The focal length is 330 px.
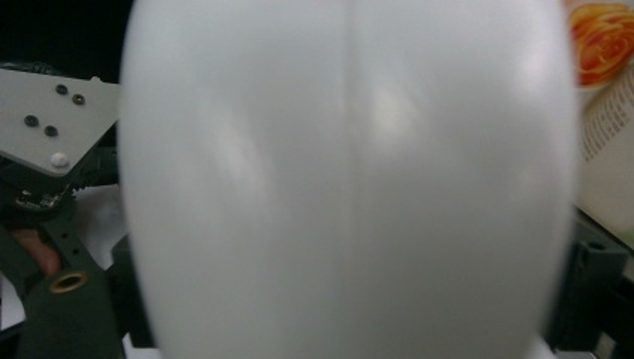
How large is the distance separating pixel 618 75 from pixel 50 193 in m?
0.282

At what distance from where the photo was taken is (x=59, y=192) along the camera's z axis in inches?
6.75

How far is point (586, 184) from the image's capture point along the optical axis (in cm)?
15.5

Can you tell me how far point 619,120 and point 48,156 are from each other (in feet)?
0.815

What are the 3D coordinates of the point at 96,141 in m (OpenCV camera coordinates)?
(-0.103, -0.018, 0.151)

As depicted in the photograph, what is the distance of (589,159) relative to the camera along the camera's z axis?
15.0cm

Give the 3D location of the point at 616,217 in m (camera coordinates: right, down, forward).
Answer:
(0.137, 0.018, 0.148)

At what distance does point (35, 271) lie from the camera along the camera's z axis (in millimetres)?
161

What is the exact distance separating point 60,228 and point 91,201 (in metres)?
0.096

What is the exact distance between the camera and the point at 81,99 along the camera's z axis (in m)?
0.153

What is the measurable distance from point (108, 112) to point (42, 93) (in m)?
0.026

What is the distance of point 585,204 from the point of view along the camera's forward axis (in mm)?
157

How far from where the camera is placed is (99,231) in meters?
0.245

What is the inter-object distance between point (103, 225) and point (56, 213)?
7.9 cm

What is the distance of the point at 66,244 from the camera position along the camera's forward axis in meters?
0.175

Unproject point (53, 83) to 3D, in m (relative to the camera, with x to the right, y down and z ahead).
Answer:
(-0.123, -0.045, 0.150)

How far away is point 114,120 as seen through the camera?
16.0 cm
